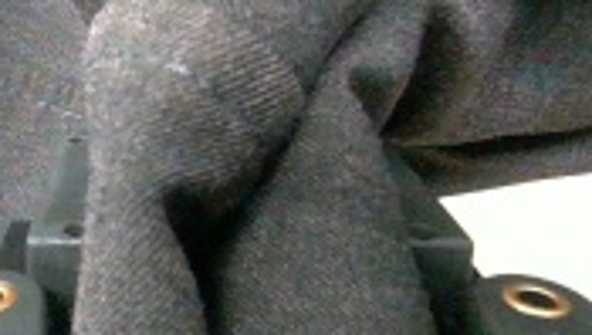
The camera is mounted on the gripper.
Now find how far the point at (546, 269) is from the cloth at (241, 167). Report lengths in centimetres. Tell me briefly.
Close to 29.5 centimetres.
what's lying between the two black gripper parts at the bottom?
folded grey fabric
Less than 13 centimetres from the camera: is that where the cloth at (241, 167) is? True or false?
True
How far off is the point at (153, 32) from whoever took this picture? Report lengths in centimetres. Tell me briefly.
7.1 centimetres from the camera.
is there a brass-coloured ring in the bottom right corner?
Yes, there's a brass-coloured ring set in a black part there.
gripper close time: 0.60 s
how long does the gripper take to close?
The gripper takes 0.60 s to close.
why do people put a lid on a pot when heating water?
A lid traps heat and steam, so the water boils faster.
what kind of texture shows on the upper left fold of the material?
fine ribbed diagonal lines
